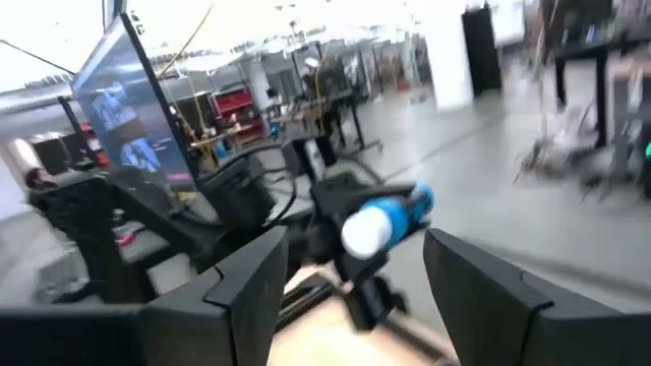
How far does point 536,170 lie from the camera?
2.989 m

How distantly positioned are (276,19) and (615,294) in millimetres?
5331

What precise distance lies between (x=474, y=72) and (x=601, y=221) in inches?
153.12

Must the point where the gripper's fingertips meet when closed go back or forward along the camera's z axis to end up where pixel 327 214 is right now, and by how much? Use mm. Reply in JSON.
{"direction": "forward", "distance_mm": 176}

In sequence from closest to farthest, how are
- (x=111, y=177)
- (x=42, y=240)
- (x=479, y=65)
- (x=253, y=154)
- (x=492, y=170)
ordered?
(x=253, y=154)
(x=111, y=177)
(x=492, y=170)
(x=42, y=240)
(x=479, y=65)

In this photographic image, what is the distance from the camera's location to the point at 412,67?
18.887 feet

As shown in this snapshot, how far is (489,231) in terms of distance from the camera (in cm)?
230.2

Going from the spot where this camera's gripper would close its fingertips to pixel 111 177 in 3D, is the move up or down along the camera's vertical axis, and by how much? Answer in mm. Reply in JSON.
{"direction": "up", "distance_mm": 27}

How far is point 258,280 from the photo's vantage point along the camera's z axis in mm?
75

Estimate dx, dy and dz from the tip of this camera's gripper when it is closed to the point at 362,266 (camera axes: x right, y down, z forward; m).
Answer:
(0.021, 0.051, 0.170)

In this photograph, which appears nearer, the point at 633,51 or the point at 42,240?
the point at 633,51

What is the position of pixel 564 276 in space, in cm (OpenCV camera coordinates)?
(126.4, 48.5, 172.9)

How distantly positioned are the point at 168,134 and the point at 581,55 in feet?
10.254

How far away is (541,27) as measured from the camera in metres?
2.710

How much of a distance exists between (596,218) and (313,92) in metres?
3.982

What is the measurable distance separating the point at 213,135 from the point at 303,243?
17.139 feet

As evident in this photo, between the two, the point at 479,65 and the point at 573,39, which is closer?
the point at 573,39

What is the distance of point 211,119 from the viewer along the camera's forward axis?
5219mm

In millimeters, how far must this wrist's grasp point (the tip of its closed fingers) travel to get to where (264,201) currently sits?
256

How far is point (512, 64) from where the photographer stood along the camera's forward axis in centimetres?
496.3

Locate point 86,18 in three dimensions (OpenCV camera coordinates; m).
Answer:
(-2.514, -1.749, 3.452)

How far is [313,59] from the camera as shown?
17.341 feet

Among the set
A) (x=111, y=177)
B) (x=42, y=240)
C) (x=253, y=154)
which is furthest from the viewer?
(x=42, y=240)

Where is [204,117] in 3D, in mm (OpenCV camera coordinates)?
(-1897, -1057, 5198)

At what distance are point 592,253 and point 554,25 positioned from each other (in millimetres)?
1913

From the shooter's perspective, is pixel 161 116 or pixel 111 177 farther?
pixel 161 116

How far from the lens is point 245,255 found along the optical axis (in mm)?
82
